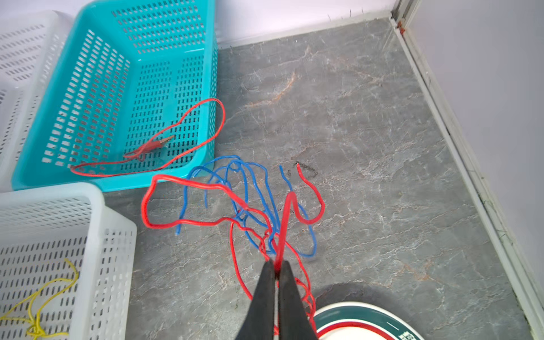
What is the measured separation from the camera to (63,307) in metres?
0.279

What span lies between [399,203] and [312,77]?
25.8cm

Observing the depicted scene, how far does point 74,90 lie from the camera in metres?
0.319

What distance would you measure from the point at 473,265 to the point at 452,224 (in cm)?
4.9

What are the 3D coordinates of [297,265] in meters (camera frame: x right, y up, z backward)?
(0.032, -0.135, -0.271)

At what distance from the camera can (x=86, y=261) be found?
0.197 metres

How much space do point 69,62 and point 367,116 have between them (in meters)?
0.512

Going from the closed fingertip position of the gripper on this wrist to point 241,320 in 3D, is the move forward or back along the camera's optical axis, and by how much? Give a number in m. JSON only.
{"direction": "back", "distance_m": 0.033}

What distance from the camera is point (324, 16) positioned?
0.437m

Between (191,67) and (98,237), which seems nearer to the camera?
(98,237)

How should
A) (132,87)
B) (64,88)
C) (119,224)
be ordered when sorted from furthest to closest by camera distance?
(132,87) > (64,88) > (119,224)

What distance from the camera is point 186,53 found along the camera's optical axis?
0.427 m

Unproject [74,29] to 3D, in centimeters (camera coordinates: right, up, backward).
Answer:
(-35.2, 21.9, -33.4)

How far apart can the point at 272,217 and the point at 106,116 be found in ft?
1.181

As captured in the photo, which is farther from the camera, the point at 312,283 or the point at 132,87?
the point at 132,87

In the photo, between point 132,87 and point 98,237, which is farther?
point 132,87

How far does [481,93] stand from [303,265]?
0.366m

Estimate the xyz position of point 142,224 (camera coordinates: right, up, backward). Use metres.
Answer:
(-0.218, -0.094, -0.315)

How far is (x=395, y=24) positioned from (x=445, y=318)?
0.480 meters

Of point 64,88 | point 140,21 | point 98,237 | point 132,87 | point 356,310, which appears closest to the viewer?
point 98,237

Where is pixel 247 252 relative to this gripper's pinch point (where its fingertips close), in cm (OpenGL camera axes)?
(-4.0, -7.3, -19.0)

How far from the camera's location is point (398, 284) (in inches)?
9.87

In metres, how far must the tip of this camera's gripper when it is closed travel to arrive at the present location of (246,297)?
0.027

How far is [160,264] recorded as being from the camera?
29.1 centimetres

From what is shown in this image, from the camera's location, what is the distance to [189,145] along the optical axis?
0.352 meters

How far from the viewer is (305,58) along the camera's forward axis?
39.4 cm

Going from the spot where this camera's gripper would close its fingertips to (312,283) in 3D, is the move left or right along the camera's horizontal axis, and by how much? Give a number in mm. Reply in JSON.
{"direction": "right", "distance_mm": 52}
